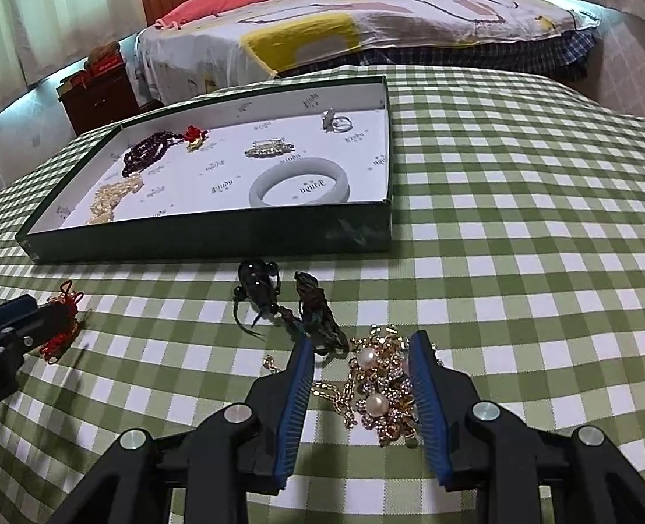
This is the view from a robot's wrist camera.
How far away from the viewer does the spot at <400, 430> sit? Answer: 127 millimeters
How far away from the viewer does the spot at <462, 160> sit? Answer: 252 millimeters
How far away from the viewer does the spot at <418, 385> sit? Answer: 91 millimeters
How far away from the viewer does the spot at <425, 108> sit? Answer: 324 millimeters
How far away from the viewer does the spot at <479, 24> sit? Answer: 703 millimeters
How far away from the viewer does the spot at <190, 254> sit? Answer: 219 millimeters
